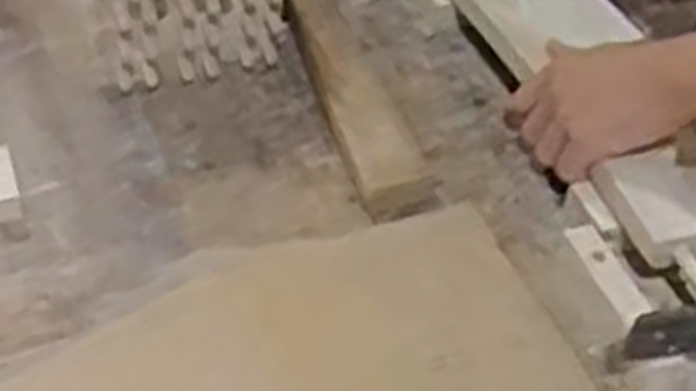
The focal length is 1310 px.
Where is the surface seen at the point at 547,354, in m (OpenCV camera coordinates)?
(0.126, 0.101, 0.862)

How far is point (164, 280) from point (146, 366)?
0.243 ft

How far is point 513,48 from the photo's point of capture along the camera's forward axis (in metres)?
0.990

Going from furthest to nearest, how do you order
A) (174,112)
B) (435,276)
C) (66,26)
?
(66,26), (174,112), (435,276)

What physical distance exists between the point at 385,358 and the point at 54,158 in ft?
0.941

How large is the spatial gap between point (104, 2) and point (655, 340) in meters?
0.445

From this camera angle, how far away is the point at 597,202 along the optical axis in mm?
924

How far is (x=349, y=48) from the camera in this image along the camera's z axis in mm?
1035

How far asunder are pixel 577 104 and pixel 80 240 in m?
0.349

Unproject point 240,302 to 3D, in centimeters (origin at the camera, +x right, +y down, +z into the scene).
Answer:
(-7.1, 7.0, 85.6)

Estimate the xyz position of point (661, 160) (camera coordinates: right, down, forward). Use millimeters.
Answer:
(215, -25, 937)

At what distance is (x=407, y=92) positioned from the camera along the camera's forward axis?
1027 millimetres

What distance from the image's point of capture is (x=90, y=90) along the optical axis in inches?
39.05

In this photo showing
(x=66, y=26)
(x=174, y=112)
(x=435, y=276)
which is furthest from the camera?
(x=66, y=26)

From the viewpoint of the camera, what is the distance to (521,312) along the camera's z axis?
0.886m

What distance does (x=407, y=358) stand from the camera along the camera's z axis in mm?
841

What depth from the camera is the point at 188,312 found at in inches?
33.34

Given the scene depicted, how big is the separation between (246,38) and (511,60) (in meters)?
0.203

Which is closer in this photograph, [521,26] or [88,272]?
[88,272]

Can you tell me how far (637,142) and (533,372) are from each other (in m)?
0.172

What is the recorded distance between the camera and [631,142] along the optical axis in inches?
35.50

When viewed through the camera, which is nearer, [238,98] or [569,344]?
[569,344]

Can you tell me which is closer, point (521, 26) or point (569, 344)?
point (569, 344)
